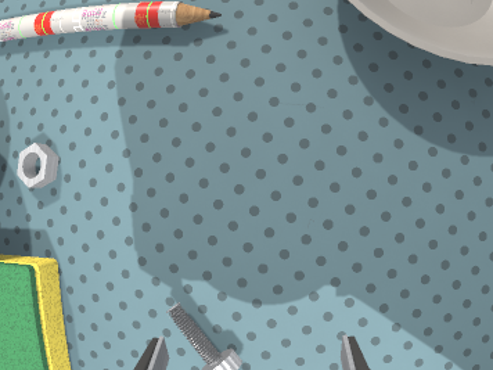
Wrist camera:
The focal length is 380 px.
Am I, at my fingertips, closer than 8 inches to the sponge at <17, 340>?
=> yep
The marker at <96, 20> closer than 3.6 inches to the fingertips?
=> nope
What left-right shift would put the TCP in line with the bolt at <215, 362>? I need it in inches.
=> left: 0.7 inches
